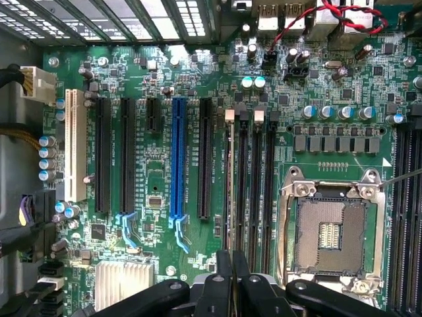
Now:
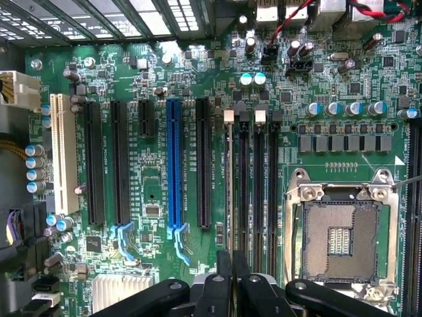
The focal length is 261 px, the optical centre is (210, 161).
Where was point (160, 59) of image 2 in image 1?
[168, 61]
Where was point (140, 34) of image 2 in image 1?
[151, 37]
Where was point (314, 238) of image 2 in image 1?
[306, 232]
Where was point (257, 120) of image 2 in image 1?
[256, 119]
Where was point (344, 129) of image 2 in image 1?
[336, 131]
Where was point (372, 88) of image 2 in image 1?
[362, 94]
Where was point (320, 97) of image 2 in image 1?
[315, 101]
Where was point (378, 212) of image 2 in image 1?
[366, 210]
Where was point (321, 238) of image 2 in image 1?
[312, 232]
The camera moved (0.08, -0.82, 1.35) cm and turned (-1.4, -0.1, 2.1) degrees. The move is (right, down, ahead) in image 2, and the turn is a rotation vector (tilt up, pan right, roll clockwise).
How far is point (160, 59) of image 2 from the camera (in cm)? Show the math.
In image 1: (168, 61)
Lens distortion: small
Corrected for the turn = (168, 61) rotated by (1.4, 0.1, -2.1) degrees = (164, 55)
Shift in x = 164 - 160 = 4 px, too small to triangulate
Depth by eye ≈ 18.6 cm
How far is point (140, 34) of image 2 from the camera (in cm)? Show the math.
In image 1: (151, 37)
Lens distortion: small
Corrected for the turn = (151, 37) rotated by (1.4, 0.1, -2.1) degrees = (146, 31)
Shift in x = 146 - 140 = 6 px, too small to triangulate
Depth by eye ≈ 17.5 cm
